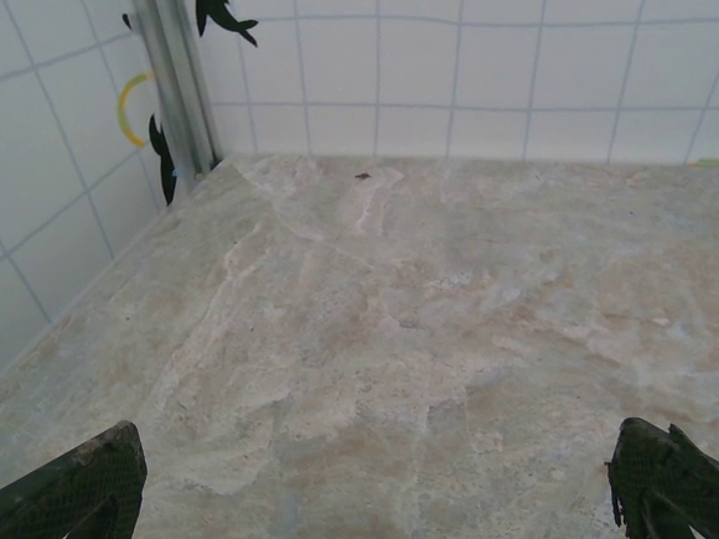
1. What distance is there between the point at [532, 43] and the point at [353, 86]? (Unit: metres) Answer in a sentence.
The real-world distance between the point at [532, 43] and the point at [353, 86] is approximately 0.166 metres.
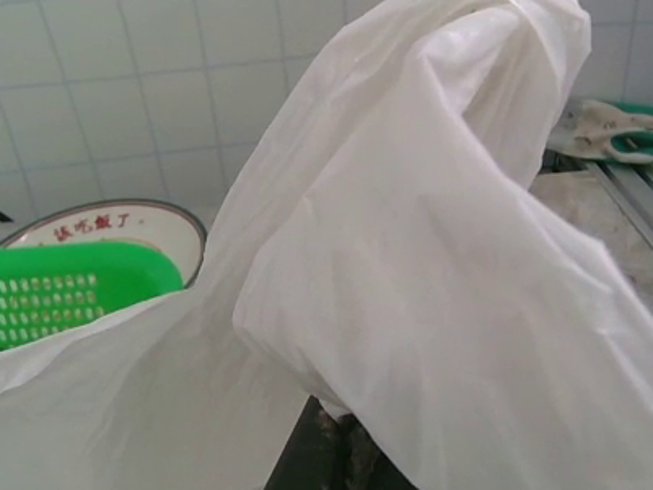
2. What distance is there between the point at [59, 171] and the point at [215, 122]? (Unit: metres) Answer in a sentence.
The real-world distance between the point at [59, 171] and the point at [215, 122] is approximately 0.181 metres.
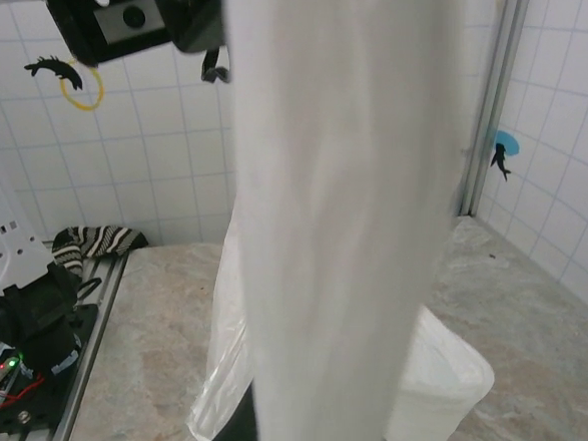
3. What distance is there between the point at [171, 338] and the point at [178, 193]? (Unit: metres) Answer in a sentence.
The real-world distance between the point at [171, 338] and the point at [178, 193] is approximately 0.312 metres.
